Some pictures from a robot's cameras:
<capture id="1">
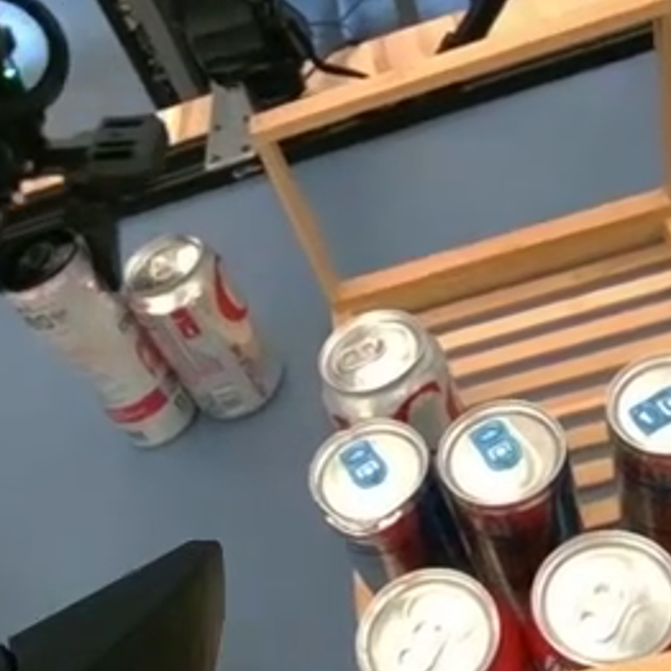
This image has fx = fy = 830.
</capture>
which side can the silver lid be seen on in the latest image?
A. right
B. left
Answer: A
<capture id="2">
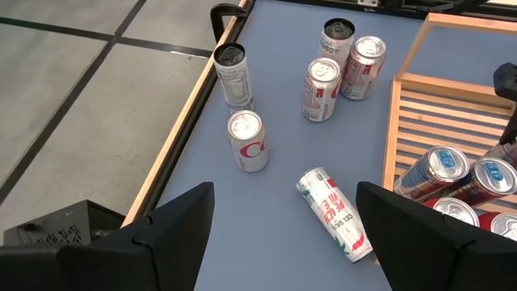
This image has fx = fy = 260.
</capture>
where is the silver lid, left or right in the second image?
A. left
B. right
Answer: B
